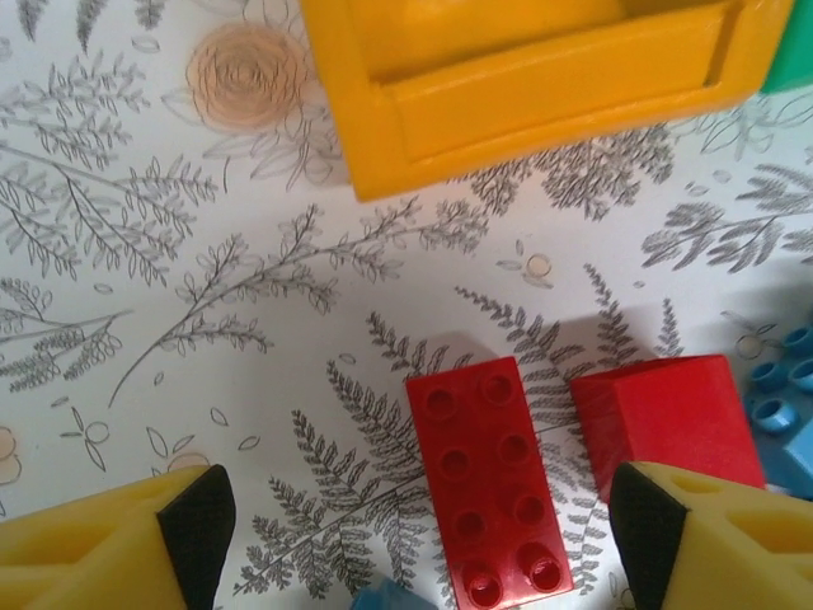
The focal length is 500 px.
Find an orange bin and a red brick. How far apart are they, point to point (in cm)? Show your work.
Orange bin: at (535, 89), depth ≈ 12.7 cm
Red brick: at (490, 477), depth ≈ 13.1 cm
Gap in the image plane ≈ 10.2 cm
Depth gap = 13.1 - 12.7 = 0.4 cm
Distance = sqrt(gap in the image plane^2 + depth gap^2) = sqrt(10.2^2 + 0.4^2) = 10.2 cm
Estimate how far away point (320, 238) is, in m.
0.160
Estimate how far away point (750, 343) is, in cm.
16.0
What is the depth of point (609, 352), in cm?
15.8
